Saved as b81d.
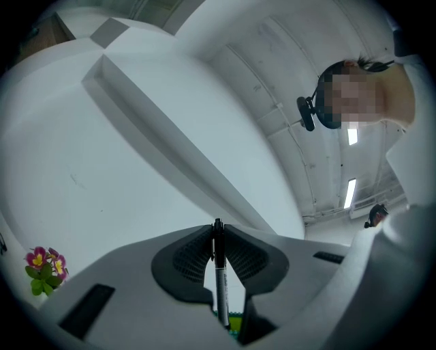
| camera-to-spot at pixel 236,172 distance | 64.2 centimetres. |
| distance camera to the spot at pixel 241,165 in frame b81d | 71.2 centimetres. |
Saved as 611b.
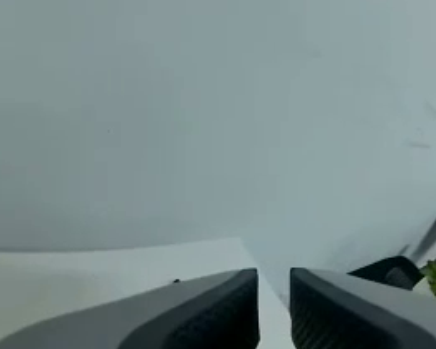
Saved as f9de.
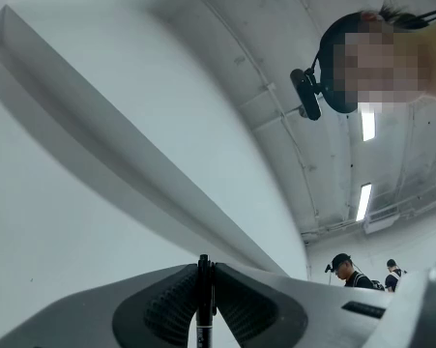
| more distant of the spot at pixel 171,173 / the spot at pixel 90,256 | The spot at pixel 171,173. |
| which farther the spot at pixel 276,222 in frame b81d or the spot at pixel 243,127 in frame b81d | The spot at pixel 243,127 in frame b81d. |
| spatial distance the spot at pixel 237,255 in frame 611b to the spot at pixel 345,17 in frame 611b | 36.5 centimetres. |
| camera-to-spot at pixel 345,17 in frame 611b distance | 28.1 centimetres. |
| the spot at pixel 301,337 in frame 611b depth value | 9.7 centimetres. |
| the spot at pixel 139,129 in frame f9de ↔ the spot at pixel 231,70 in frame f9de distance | 169.8 centimetres. |
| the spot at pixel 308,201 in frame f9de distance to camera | 280.2 centimetres. |
